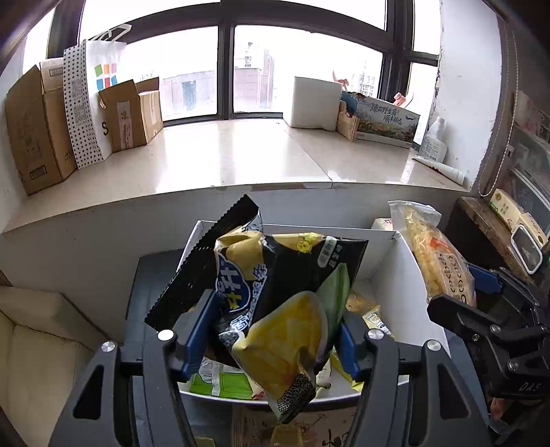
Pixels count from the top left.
Question: Depth of the white block from the viewer?
Answer: The scene depth at the white block is 56.5 cm.

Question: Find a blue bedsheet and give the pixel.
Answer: I don't see the blue bedsheet anywhere in the frame.

Question: Find a printed carton. Give the pixel, then the depth in cm.
Answer: (385, 120), 56.2 cm

